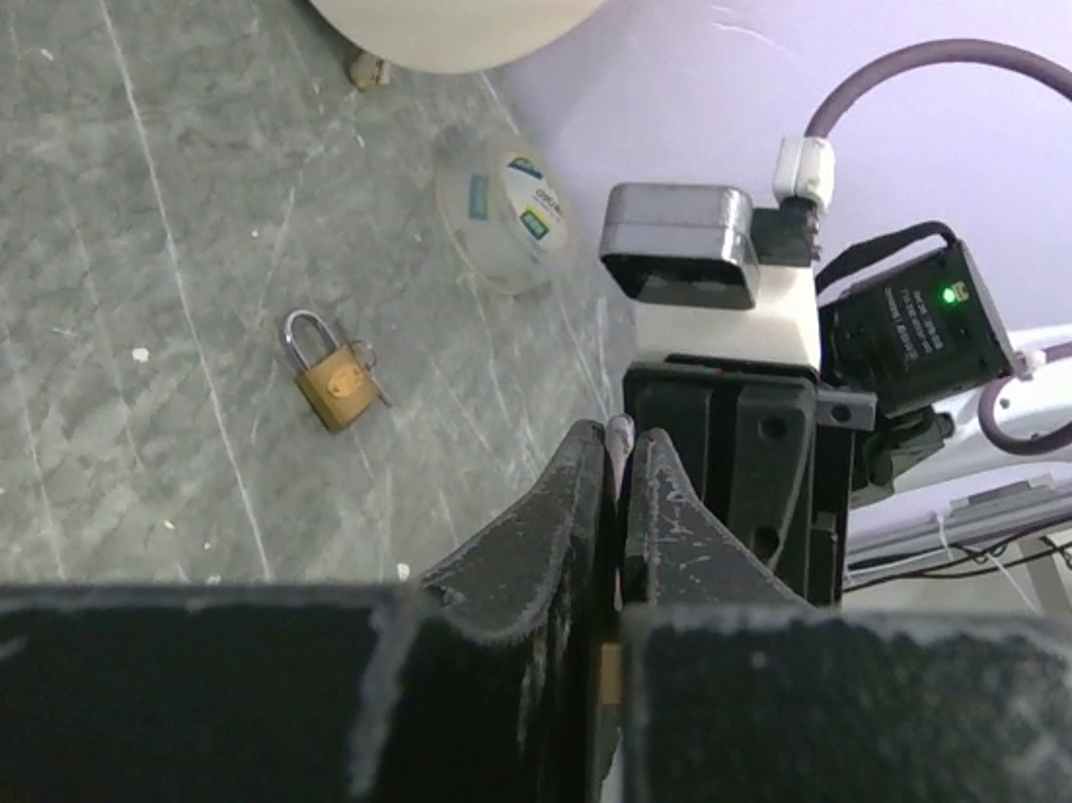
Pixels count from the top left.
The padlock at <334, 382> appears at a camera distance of 406 mm.
